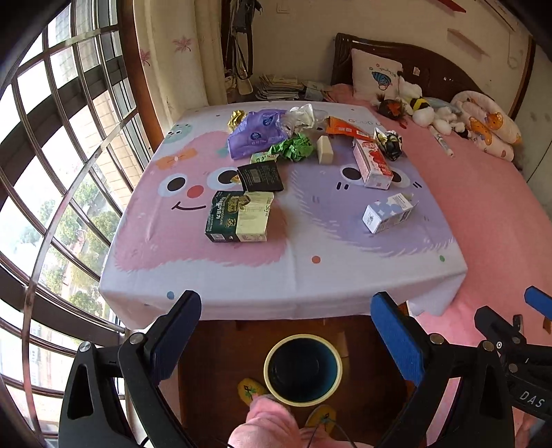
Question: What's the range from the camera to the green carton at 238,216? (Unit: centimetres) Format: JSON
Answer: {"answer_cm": 30.2}

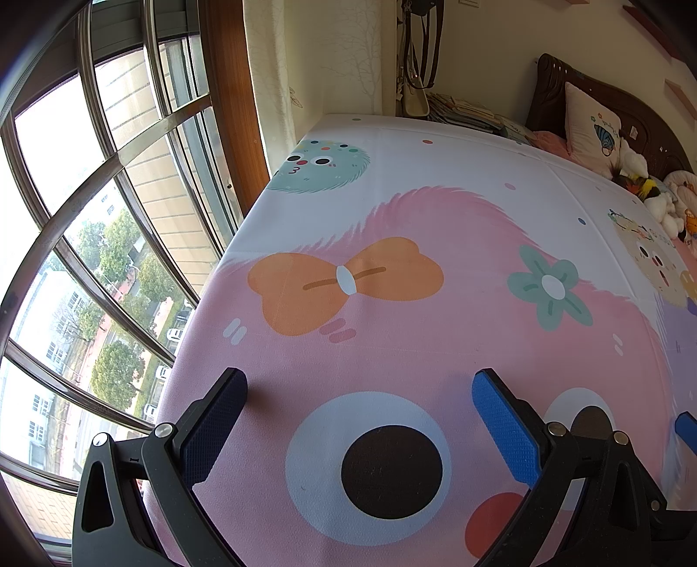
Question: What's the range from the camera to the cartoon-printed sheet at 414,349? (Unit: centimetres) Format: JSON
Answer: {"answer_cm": 11.5}

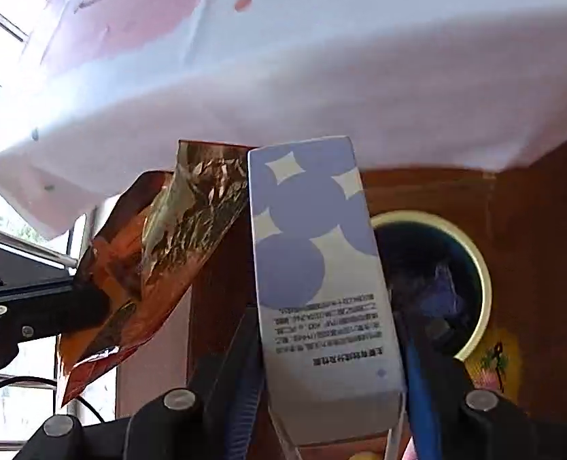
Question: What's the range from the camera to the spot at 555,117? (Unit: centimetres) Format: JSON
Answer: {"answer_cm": 21.1}

